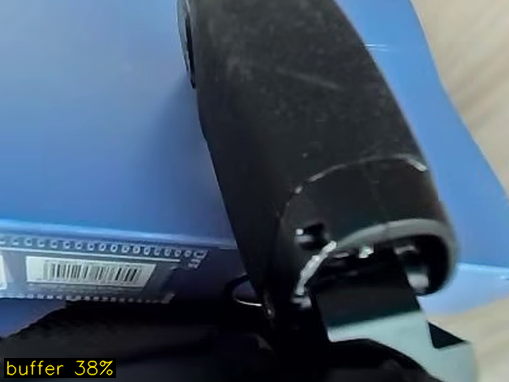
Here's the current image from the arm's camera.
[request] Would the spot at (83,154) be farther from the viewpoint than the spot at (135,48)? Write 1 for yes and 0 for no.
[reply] 0
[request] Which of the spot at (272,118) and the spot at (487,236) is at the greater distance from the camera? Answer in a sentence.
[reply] The spot at (487,236) is further.
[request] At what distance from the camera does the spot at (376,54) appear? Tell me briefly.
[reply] 0.145 meters from the camera.
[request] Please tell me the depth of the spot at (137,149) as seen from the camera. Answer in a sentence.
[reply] That's 0.093 meters.
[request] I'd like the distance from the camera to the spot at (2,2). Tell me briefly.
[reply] Depth: 0.108 meters.
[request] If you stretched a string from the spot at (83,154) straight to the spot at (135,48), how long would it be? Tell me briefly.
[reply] Just about 0.041 meters.
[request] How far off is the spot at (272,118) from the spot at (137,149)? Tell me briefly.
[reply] Looks like 0.043 meters.
